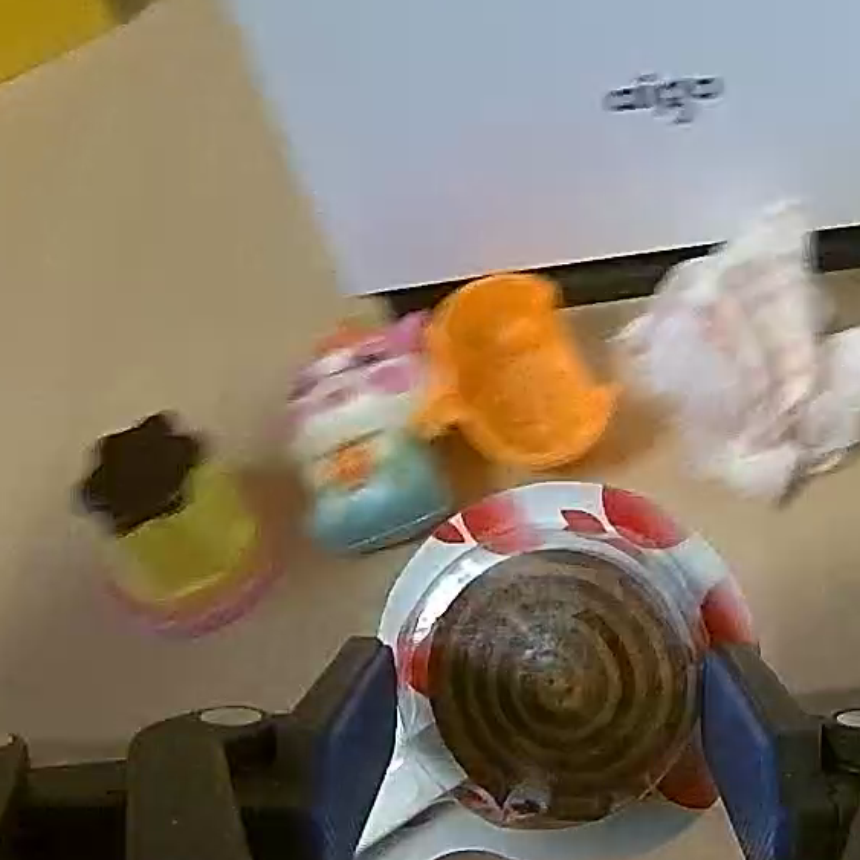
**Question:** The orange toy located at <510, 375> needs to end up where the brown spiral located at <561, 677> is; how far left/right, up/down and forward/back should it go by the camera's axes? In metres, please. Positive means right and down and forward.
**Answer:** +0.013, +0.042, -0.170

**Question:** Quick one: the brown spiral narrower than 0.02 m? Return a boolean.
**Answer:** false

